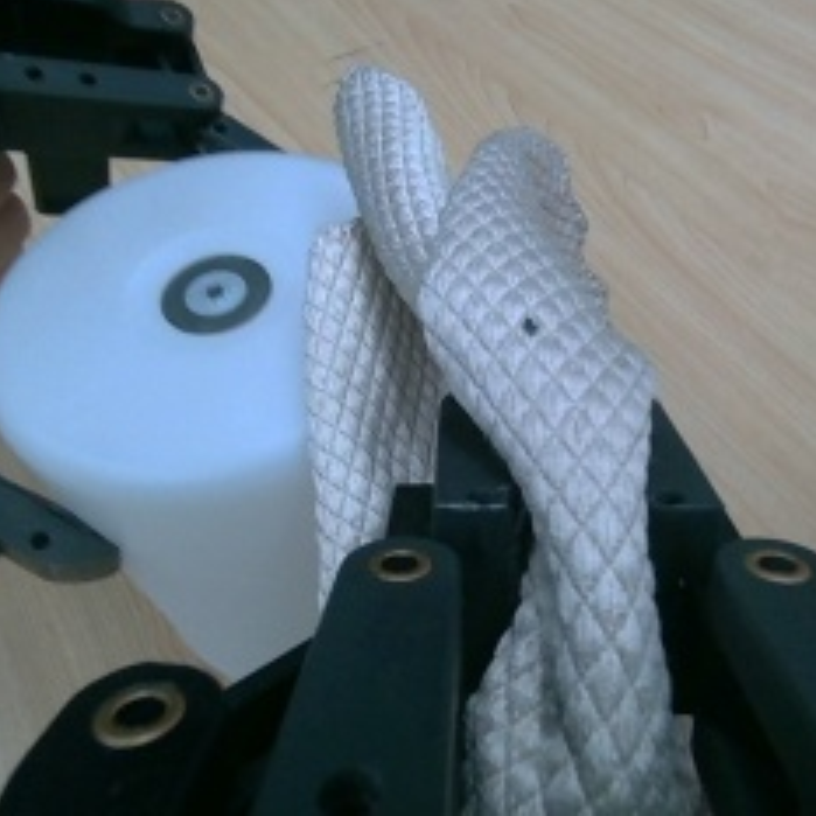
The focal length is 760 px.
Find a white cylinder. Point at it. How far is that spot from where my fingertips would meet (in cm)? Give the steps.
Where the fingertips would meet: pixel (538, 454), depth ≈ 11.2 cm
White cylinder: pixel (141, 337), depth ≈ 13.0 cm
Ahead = object depth - fingertip depth = 13.0 - 11.2 = 1.8 cm
Right of the fingertips ≈ -6.6 cm
Down from the fingertips ≈ -1.9 cm
Distance = sqrt(ahead^2 + right^2 + down^2) = sqrt(1.8^2 + (-6.6)^2 + (-1.9)^2) = 7.1 cm
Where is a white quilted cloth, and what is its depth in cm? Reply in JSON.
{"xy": [457, 292], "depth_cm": 8.9}
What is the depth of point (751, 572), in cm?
7.0
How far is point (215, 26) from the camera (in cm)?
42.5
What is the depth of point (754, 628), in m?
0.06
